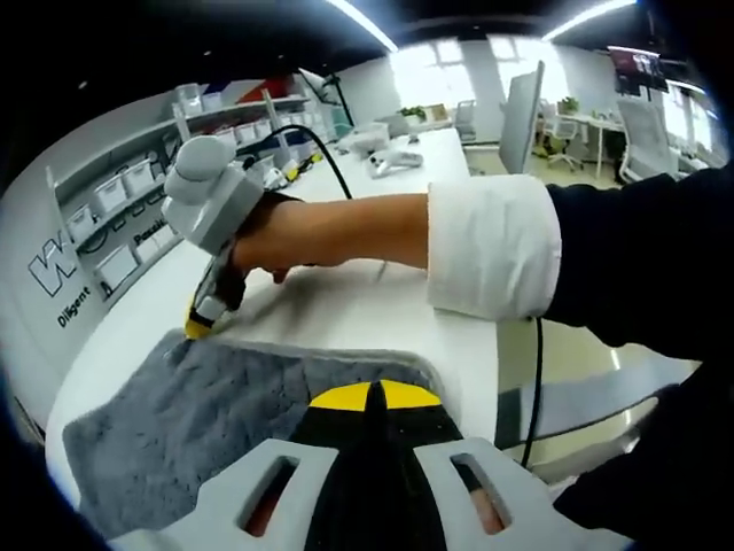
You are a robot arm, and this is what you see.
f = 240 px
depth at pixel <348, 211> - 17.0 centimetres.
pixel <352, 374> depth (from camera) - 13.6 centimetres.
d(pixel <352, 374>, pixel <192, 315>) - 17.7 centimetres.
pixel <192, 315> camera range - 19.1 centimetres.
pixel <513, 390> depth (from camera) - 17.3 centimetres.
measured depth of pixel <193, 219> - 14.3 centimetres.
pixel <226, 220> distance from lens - 15.5 centimetres.
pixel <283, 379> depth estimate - 14.7 centimetres.
